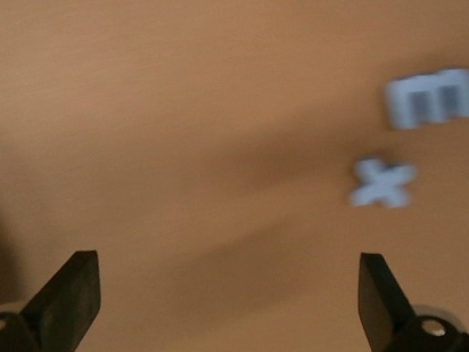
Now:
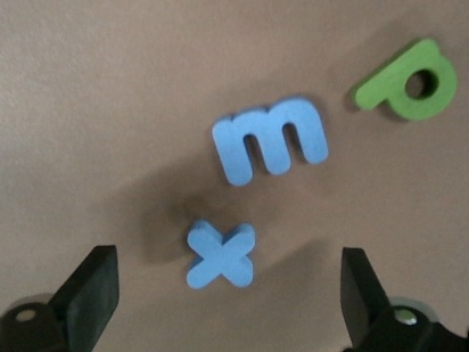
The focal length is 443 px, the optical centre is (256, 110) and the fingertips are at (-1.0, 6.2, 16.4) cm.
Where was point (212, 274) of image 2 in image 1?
[371, 197]
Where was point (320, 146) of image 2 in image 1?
out of view
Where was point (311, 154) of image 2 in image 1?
[465, 110]
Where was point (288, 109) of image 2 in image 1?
[447, 76]
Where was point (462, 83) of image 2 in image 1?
out of view
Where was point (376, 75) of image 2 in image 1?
out of view
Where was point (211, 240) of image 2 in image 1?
[375, 170]
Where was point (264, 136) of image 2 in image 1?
[429, 93]
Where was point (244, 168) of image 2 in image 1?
[408, 116]
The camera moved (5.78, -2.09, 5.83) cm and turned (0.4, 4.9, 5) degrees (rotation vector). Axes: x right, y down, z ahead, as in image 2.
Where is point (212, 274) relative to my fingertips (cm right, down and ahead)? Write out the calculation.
Same point in image 1: (371, 197)
Lens distortion: small
Corrected for the turn = (371, 197) rotated by (-0.4, -4.9, -5) degrees = (339, 190)
Shift in x = 339 - 212 = 127 px
Pixels from centre = 339 - 256 = 83 px
Depth = (focal length · move right - pixels from centre · move ahead) / shift = (443 · 5.78 - 83 · 5.83) / 127 = (2560.54 - 483.89) / 127 = 2076.65 / 127 = 16.4 cm
Right of the camera = (x - centre x) · depth / focal length = (212 - 256) · 16.4 / 443 = -1.6 cm
Down from the camera = (y - centre y) · depth / focal length = (274 - 110) · 16.4 / 443 = 6.1 cm
From the fingertips = (right, down, depth) - fingertips = (-1.6, 6.1, 16.4) - (-1.0, 6.2, 16.4) = (-0.6, -0.1, 0.0) cm
Would the fingertips close on that exact spot? yes
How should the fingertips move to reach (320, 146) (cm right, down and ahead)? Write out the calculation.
Same point in image 1: out of view, so can't triangulate
Depth by eye ≈ 15.1 cm
Right of the camera = (x - centre x) · depth / focal length = (320 - 256) · 15.1 / 443 = 2.2 cm
Down from the camera = (y - centre y) · depth / focal length = (146 - 110) · 15.1 / 443 = 1.2 cm
From the fingertips = (right, down, depth) - fingertips = (2.2, 1.2, 15.1) - (-1.0, 6.2, 16.4) = (3.2, -5.0, -1.3) cm
Would the fingertips close on that exact spot? no
